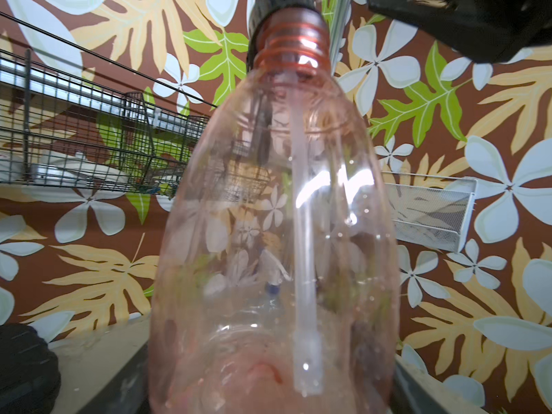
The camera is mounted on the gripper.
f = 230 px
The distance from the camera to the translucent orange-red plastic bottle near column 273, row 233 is 5.9 centimeters.
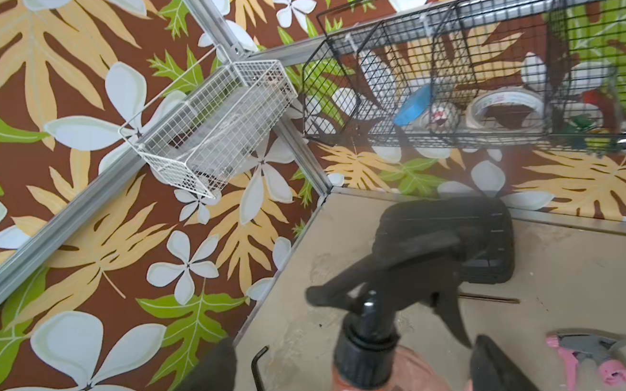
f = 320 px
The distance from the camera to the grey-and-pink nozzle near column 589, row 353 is 39.6 centimeters.
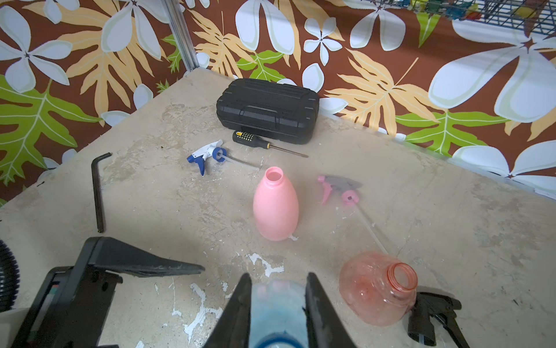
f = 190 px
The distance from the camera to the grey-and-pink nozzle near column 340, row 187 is 40.4 centimeters.
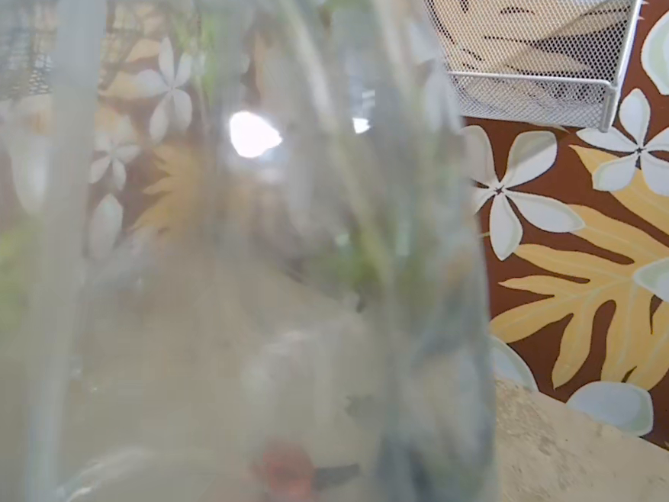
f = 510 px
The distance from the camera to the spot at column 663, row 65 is 56.5 centimeters.
